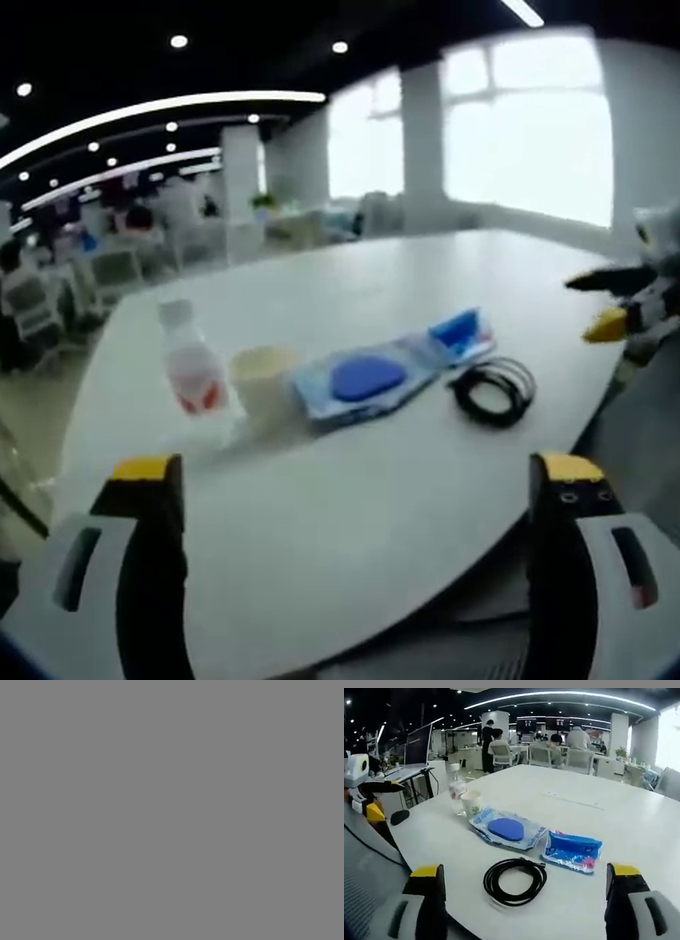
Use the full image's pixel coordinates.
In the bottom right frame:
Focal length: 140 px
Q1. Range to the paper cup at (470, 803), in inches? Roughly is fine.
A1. 16 in.

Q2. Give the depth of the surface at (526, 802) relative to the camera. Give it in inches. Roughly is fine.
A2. 22 in.

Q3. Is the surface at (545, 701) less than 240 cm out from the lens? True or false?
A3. False.

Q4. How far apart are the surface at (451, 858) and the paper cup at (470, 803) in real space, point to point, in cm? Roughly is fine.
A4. 18 cm.

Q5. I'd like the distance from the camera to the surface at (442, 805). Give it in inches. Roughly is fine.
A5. 22 in.

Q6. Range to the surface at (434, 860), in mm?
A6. 298 mm.

